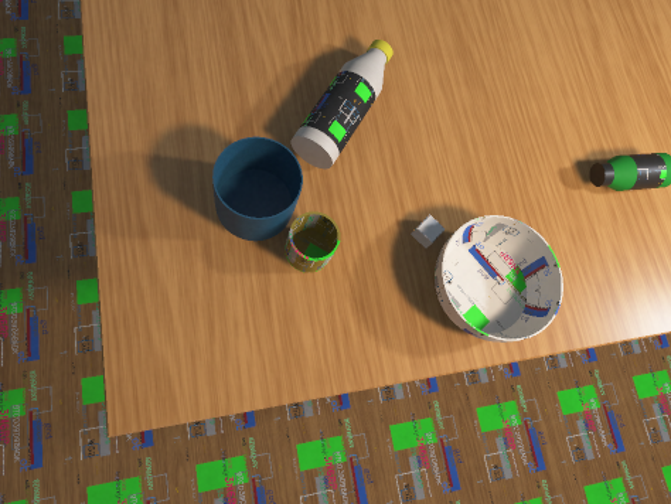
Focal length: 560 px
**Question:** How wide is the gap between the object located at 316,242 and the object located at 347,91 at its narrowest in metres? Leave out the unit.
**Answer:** 0.070

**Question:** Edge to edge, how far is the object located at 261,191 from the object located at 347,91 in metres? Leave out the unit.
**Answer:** 0.034

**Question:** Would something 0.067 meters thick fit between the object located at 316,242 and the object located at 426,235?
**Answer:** Yes

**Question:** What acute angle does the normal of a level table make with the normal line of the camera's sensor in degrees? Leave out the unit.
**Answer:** 19

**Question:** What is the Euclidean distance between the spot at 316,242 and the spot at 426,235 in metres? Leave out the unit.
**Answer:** 0.126

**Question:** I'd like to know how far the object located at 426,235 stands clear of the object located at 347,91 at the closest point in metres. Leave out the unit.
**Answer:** 0.120

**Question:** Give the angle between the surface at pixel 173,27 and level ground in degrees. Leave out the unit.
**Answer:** 0

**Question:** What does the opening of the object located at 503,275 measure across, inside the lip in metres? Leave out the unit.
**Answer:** 0.135

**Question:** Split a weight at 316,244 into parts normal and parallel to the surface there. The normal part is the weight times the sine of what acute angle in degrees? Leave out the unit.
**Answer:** 89

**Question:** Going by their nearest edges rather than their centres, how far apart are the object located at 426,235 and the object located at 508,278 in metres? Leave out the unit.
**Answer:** 0.012

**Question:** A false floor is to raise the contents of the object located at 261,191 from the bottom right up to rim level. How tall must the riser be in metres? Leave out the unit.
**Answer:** 0.075

